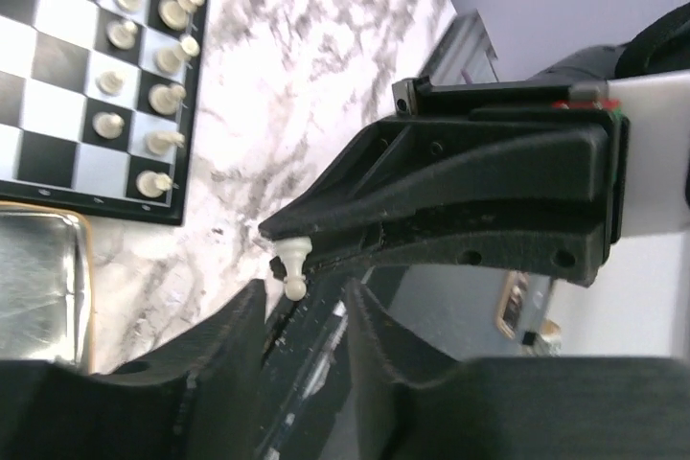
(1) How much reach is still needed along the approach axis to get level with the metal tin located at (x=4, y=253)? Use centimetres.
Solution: Roughly 7.4 centimetres ahead of the tips.
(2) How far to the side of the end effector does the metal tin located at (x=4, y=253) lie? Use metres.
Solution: Roughly 0.191 metres left for the metal tin located at (x=4, y=253).
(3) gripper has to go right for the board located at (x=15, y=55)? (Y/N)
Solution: N
